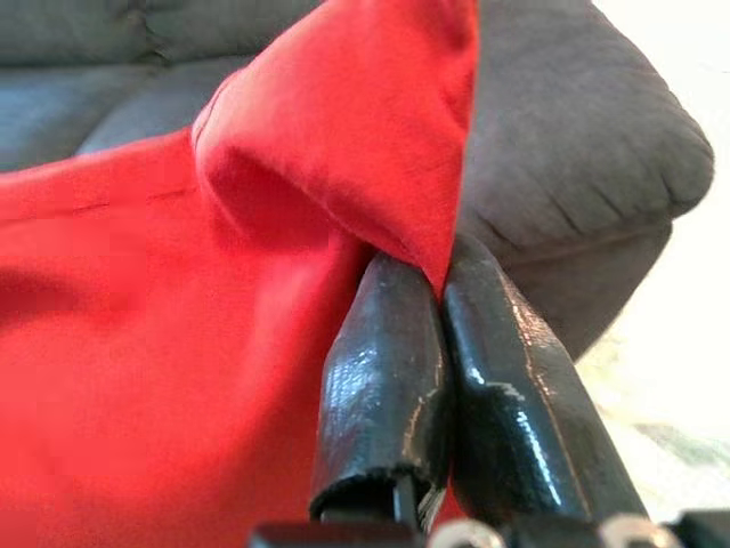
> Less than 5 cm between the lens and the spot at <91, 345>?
No
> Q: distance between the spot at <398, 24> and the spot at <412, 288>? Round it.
About 4 cm
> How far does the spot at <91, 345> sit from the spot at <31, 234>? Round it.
About 3 cm
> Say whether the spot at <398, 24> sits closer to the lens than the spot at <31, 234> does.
Yes
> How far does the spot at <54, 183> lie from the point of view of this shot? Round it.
About 12 cm
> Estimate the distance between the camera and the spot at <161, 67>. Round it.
About 87 cm
